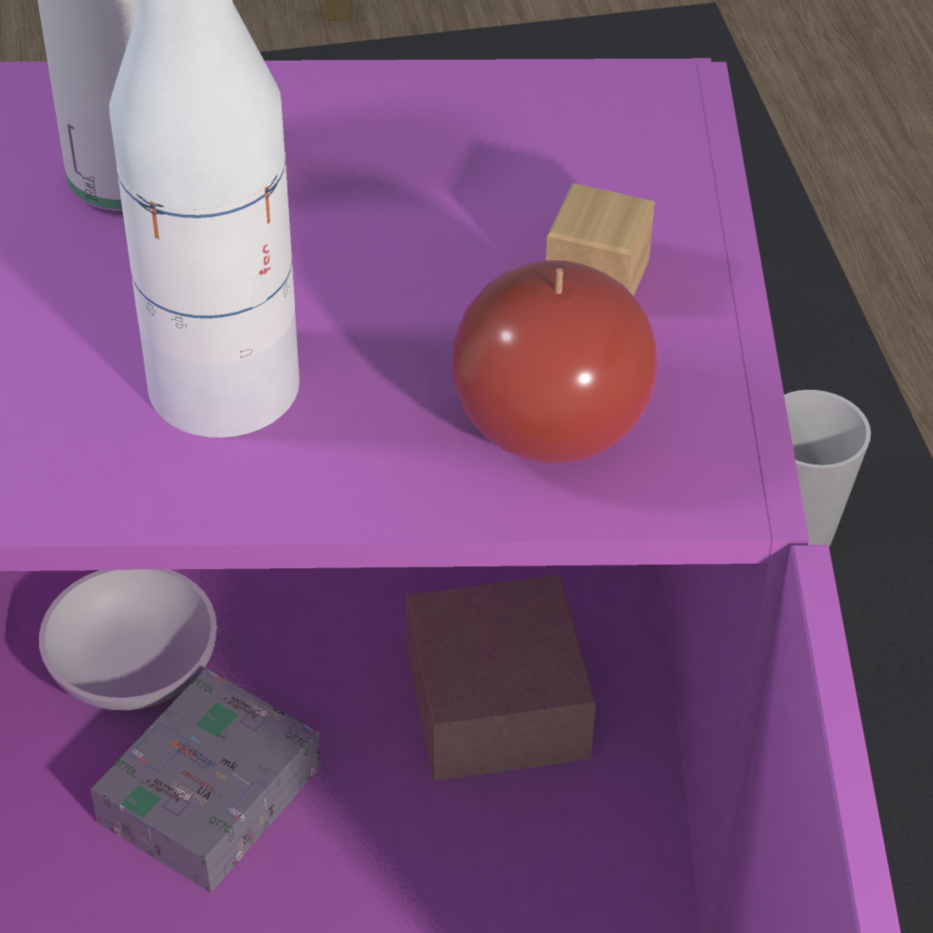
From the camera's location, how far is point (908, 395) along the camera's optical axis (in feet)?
9.33

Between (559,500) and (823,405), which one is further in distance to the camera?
(823,405)

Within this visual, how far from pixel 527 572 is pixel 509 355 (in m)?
0.40

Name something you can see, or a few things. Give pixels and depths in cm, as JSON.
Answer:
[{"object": "bowl", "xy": [128, 637], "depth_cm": 112.6}, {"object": "box", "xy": [207, 778], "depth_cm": 103.4}]

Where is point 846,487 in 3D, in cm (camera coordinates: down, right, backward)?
(1.5, 27.0, -151.8)

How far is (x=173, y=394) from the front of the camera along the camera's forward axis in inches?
32.29

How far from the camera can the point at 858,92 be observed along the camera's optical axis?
10.802 feet

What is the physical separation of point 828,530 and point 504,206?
27.24 inches

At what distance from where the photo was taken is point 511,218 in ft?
3.02

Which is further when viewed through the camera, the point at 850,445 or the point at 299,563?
the point at 850,445

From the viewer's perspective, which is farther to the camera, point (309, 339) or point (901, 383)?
point (901, 383)

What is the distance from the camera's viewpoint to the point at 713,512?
80.7 cm

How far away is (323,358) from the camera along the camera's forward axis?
2.825ft

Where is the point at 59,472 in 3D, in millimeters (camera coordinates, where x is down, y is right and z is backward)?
(2, -155, -817)

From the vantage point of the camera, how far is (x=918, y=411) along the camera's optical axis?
282.4 cm

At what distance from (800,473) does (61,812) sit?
2.094ft

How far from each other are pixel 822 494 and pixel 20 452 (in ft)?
2.65

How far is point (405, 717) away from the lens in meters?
1.10
